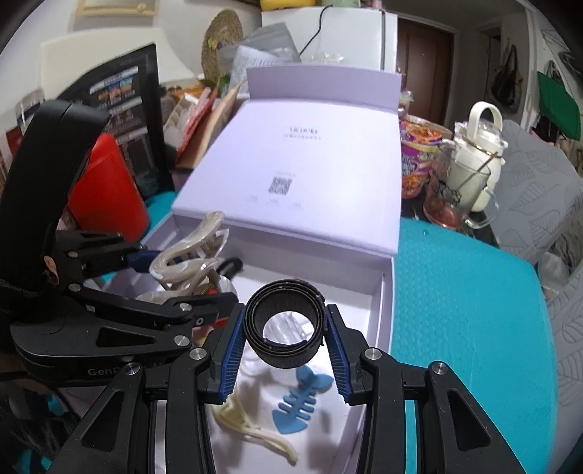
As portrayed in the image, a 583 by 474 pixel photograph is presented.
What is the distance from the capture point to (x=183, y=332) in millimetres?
95

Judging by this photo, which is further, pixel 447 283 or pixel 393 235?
pixel 447 283

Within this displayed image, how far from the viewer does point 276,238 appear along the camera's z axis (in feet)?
0.64

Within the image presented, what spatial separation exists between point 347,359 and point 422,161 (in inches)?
12.42

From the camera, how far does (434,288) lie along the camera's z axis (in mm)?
198

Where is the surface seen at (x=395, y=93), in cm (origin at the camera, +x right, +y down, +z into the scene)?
(13.9, -19.3, 24.0)

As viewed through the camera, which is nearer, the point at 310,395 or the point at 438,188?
the point at 310,395

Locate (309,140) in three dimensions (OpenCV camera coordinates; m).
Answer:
(0.020, -0.106, 0.237)

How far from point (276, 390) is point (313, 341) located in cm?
8.7

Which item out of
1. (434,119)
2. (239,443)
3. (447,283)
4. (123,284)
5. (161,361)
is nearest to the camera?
(161,361)

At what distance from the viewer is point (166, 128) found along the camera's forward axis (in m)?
0.29

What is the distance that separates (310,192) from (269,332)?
0.412 ft

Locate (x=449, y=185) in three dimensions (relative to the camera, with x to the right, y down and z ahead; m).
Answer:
(0.208, -0.070, 0.246)

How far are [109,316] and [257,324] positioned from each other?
7.6 cm

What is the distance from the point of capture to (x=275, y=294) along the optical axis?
11.4 centimetres

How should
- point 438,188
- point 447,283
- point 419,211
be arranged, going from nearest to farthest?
point 447,283 < point 438,188 < point 419,211

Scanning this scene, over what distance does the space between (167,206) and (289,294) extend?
0.920 ft

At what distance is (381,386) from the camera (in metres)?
0.06

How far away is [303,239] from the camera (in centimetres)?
18.5

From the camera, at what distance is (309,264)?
0.20 m

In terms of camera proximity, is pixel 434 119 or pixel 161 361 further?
pixel 434 119

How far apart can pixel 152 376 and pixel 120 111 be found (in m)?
0.35

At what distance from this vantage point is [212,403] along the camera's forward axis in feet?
0.20
